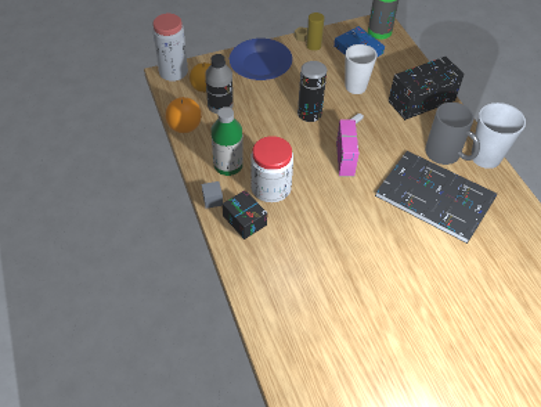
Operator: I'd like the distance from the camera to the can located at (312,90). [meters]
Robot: 1.35 metres
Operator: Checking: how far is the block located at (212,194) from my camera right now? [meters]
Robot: 1.26 metres
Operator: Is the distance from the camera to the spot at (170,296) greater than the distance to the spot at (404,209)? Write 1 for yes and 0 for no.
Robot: 1
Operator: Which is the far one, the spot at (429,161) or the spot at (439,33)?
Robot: the spot at (439,33)
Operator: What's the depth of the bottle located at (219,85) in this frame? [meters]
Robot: 1.37 metres
